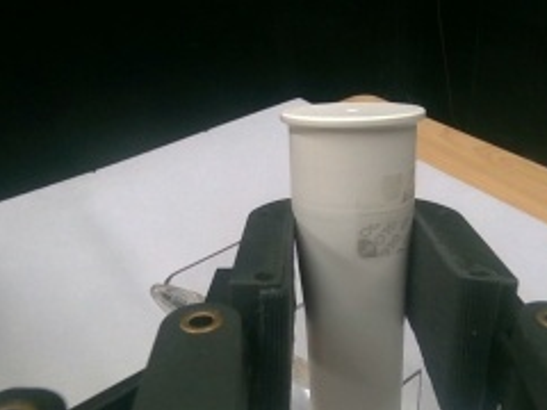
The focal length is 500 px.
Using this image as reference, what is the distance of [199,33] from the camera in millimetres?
952

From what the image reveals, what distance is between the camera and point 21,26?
0.771m

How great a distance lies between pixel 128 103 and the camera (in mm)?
905

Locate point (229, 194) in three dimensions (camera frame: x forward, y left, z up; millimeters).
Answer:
(438, 39, 9)

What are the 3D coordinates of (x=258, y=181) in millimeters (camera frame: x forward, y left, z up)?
(452, 13, 22)

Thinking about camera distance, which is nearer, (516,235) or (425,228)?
(425,228)

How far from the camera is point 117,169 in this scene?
1.630ft

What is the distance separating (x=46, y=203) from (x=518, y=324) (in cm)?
45.9

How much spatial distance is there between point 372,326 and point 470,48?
165.2 cm

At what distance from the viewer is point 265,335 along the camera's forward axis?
0.071 metres

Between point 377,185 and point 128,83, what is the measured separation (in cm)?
88.2

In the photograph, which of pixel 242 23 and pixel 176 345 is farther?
pixel 242 23

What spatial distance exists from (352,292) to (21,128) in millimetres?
847

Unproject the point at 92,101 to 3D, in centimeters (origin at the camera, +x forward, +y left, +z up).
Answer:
(86.5, 31.0, 17.8)

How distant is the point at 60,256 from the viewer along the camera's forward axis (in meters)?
0.390

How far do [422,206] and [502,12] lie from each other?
1.645 m

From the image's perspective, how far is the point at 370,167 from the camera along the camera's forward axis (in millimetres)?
85

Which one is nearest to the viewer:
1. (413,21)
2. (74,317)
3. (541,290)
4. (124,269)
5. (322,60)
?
(541,290)

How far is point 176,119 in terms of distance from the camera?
0.972 meters

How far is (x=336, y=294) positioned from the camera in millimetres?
91

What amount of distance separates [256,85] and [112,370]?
850 mm

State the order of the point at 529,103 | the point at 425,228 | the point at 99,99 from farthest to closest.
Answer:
the point at 529,103, the point at 99,99, the point at 425,228

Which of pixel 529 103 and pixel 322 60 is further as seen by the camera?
pixel 529 103
